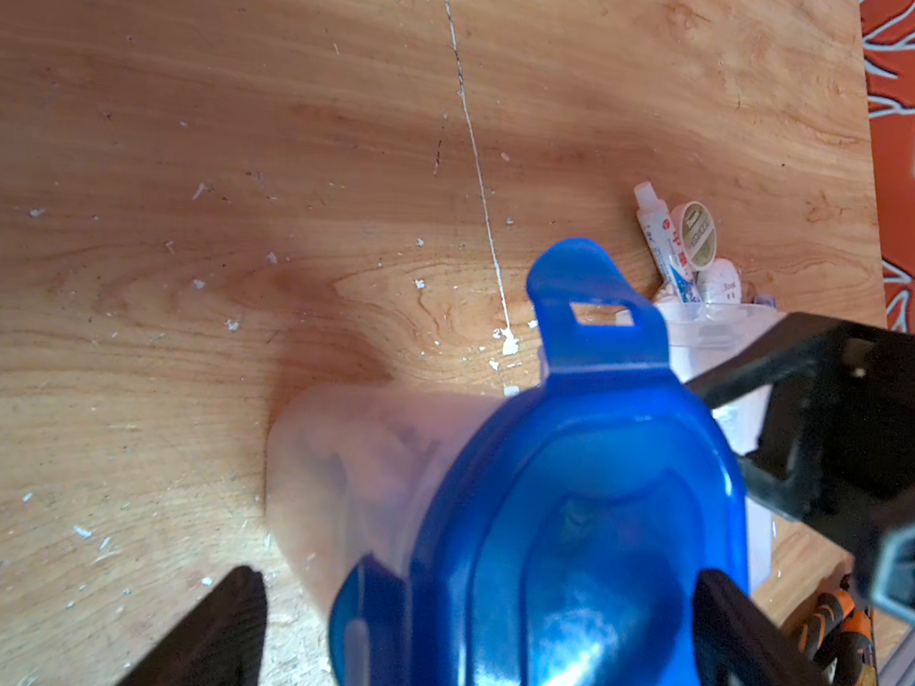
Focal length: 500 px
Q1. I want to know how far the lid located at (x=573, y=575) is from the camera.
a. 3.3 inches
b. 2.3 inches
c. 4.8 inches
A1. a. 3.3 inches

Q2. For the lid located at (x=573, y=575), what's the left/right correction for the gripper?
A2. Right 0.6 inches

